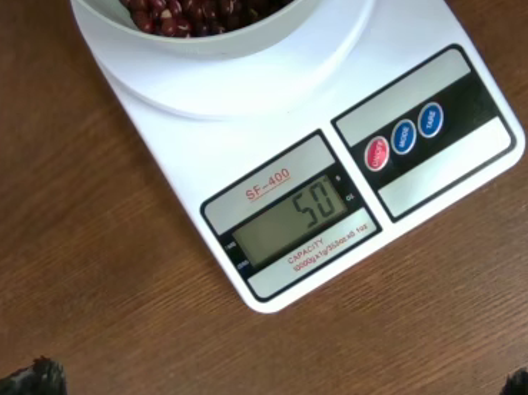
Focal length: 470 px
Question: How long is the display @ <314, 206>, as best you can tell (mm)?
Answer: 51

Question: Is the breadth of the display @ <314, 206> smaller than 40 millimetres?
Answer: Yes

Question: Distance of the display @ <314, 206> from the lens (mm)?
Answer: 216

